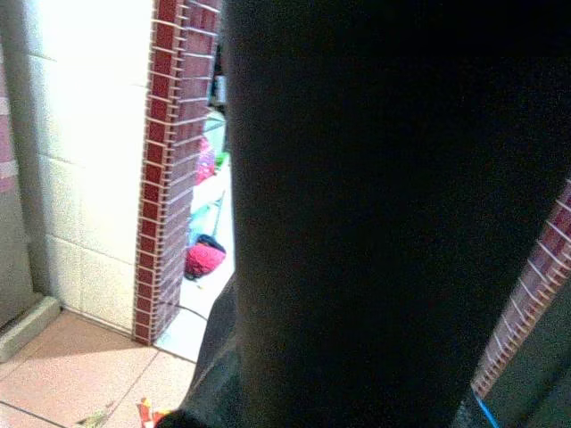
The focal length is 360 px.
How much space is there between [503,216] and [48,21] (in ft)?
3.150

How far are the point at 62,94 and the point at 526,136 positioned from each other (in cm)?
96.6

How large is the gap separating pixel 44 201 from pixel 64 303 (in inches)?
13.38

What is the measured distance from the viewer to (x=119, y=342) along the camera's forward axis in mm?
1037

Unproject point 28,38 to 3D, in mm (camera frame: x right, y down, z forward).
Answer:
(-554, -363, 786)

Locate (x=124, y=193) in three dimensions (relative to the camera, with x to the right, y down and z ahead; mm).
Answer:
(-391, -32, 878)

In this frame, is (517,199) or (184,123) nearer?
(517,199)

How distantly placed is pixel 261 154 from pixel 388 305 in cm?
3.4

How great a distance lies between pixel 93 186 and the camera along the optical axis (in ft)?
2.940

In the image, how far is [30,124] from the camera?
0.875 m

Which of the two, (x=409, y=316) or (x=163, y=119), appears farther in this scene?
(x=163, y=119)

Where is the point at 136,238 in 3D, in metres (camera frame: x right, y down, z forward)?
(-0.380, 0.080, 0.921)

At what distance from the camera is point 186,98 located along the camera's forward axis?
79.8 cm

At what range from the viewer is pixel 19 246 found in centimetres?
88.1

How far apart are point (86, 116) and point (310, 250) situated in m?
0.913

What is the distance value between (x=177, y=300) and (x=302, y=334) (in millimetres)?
1168

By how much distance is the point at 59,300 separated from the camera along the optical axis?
1.072 metres

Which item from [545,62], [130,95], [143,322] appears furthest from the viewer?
[143,322]

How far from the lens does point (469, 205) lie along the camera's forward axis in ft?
0.184

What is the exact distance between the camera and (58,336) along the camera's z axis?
100.8cm

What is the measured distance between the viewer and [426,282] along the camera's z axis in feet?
0.200

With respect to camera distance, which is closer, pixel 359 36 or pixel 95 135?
pixel 359 36

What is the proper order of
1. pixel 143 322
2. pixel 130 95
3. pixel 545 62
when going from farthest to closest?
pixel 143 322, pixel 130 95, pixel 545 62
